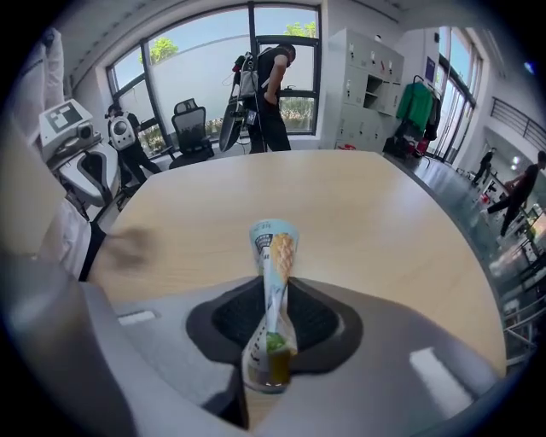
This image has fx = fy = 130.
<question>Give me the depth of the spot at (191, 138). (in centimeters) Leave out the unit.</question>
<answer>130.7</answer>
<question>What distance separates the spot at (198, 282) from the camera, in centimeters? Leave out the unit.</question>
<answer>13.6</answer>
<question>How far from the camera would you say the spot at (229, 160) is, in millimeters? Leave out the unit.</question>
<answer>403</answer>
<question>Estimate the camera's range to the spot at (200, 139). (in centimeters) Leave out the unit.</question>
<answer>132.9</answer>
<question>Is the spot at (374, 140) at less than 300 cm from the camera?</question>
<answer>Yes.</answer>
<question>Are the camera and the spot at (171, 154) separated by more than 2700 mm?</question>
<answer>No.</answer>
